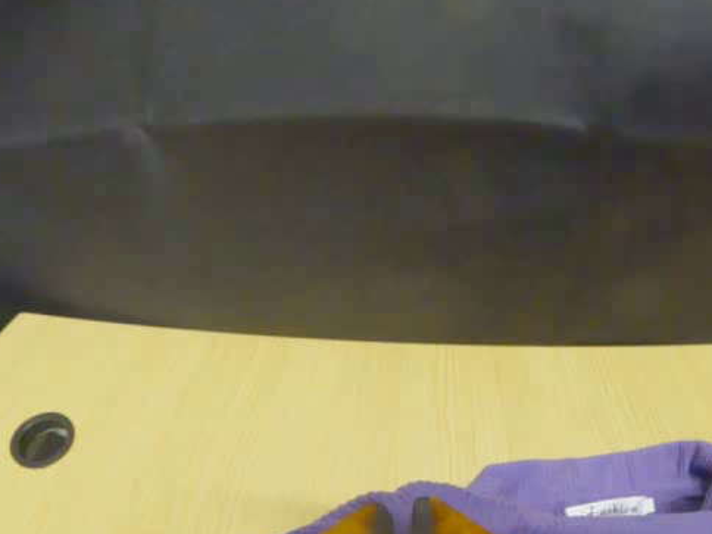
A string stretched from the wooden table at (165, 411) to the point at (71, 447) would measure 3.3 in.
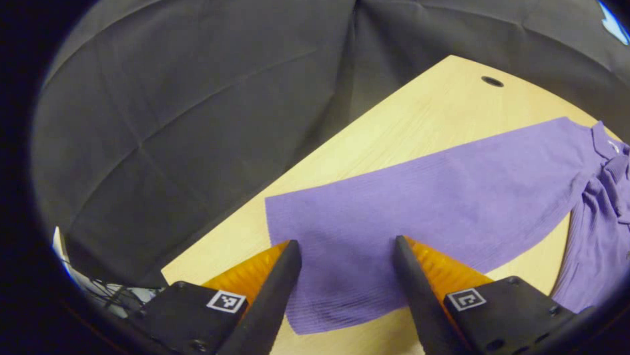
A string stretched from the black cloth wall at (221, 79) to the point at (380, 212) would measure 22.5 in.
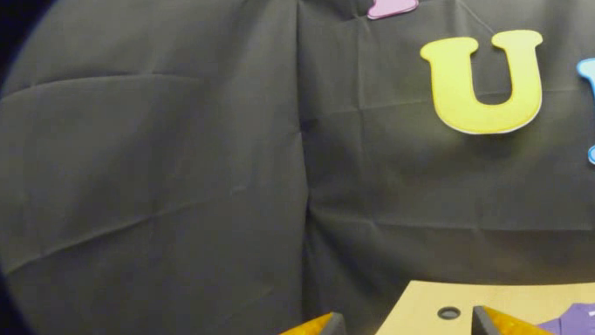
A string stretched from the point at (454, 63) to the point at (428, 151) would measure 13.3 in.
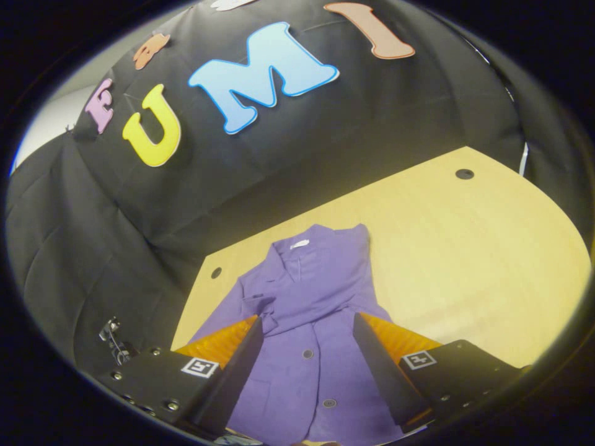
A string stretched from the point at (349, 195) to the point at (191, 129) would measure 22.2 in.
